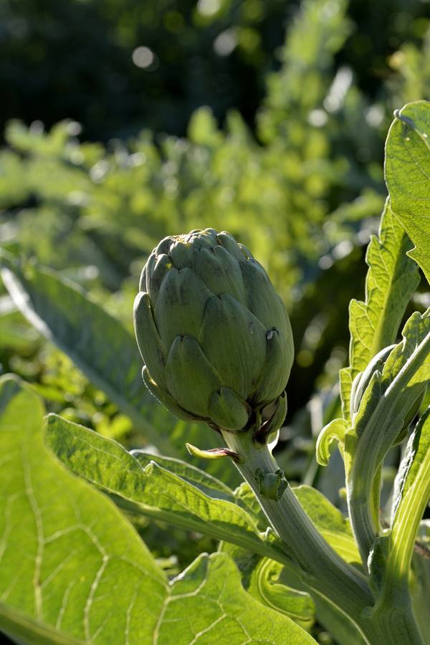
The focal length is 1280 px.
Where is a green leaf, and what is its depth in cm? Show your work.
Location: (156, 487)
Opposite edges: (49, 433), (287, 560)
Size in pixels = √((287 - 49)² + (560 - 433)²) = 270 px
True size ≈ 13.2 cm
Distance from the camera = focal length · true size / size in pixels = 1280 · 13.2 / 270 = 62.6 cm
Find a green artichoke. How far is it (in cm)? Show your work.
Location: (213, 332)
Opposite edges: (178, 236), (247, 428)
Size in pixels = √((247 - 178)² + (428 - 236)²) = 204 px
True size ≈ 9.4 cm
Distance from the camera = focal length · true size / size in pixels = 1280 · 9.4 / 204 = 59.0 cm
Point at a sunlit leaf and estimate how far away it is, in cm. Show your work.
Location: (379, 299)
Opposite edges: (345, 418), (388, 201)
Size in pixels = √((388 - 345)² + (418 - 201)²) = 221 px
True size ≈ 11.5 cm
Distance from the camera = focal length · true size / size in pixels = 1280 · 11.5 / 221 = 66.6 cm
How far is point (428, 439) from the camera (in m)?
0.615
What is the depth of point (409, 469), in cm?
61.8
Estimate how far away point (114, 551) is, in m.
0.541
